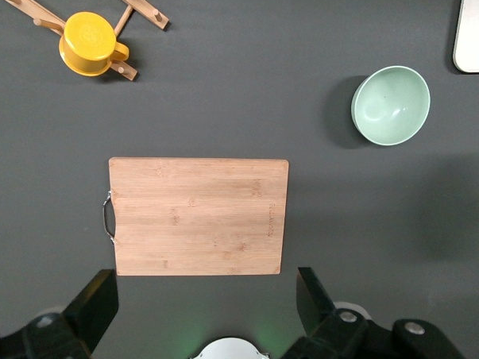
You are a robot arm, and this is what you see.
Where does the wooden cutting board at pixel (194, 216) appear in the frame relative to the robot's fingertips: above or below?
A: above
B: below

A

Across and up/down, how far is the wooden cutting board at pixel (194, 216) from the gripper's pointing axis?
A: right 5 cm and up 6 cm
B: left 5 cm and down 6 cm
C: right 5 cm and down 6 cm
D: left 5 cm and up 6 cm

B

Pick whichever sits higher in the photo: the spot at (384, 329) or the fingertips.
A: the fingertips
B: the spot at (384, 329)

A

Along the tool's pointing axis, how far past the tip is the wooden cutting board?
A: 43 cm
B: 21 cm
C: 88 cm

A

